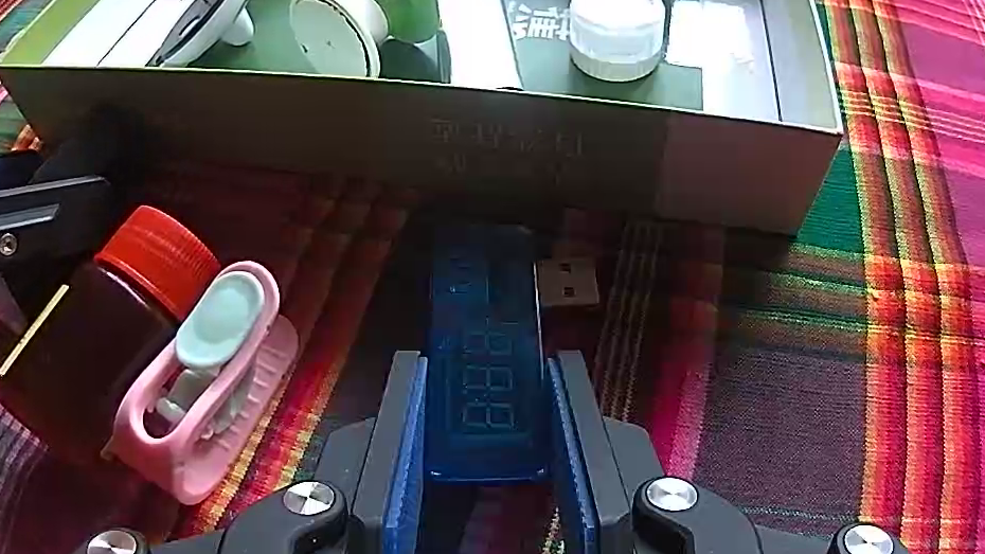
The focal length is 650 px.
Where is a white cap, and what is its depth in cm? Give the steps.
Position in the image: (616, 21)
Endpoints: (569, 31), (664, 31)
Apparent size = 664 - 569 = 95 px
True size ≈ 2.7 cm
Depth = focal length · true size / apparent size = 650 · 2.7 / 95 = 18.5 cm
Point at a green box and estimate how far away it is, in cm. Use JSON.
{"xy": [739, 160], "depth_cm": 13.1}
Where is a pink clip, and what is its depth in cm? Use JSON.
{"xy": [186, 457], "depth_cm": 10.9}
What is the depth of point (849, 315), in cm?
13.1
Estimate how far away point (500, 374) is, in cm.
11.9
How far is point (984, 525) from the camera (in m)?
0.094
